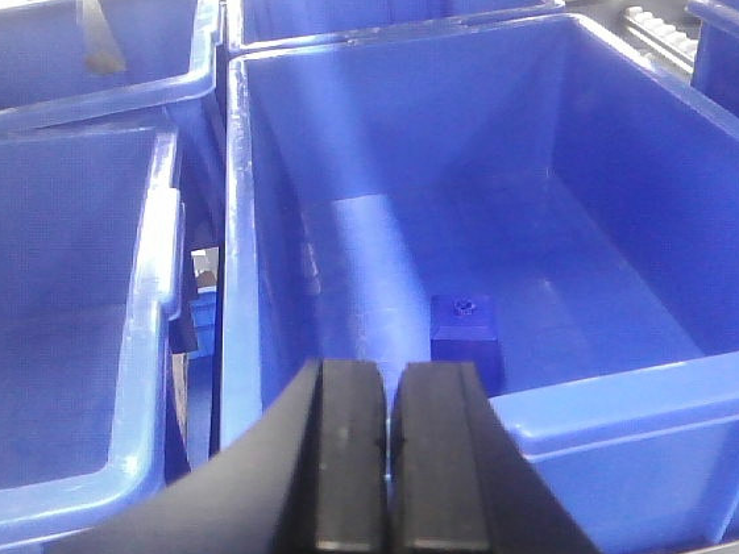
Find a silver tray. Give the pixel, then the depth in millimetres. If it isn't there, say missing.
missing
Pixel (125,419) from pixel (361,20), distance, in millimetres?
906 millimetres
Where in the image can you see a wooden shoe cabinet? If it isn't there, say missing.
missing
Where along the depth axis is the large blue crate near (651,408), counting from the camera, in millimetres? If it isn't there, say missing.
262 millimetres
